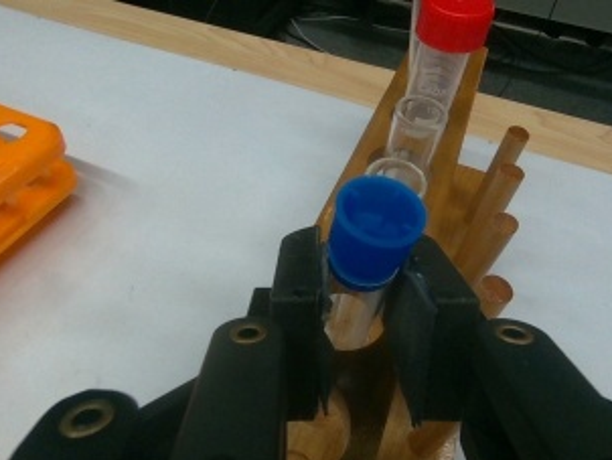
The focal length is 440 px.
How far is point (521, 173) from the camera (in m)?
0.169
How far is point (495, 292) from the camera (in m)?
0.131
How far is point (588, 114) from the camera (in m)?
1.465
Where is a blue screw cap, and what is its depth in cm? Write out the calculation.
Location: (379, 221)
Endpoints: (333, 226), (415, 241)
Apparent size = sqrt((415 - 333)^2 + (241 - 226)^2) = 83 px
Real size: about 1.3 cm
Distance from the camera = focal length * real size / apparent size = 440 * 1.3 / 83 = 6.9 cm
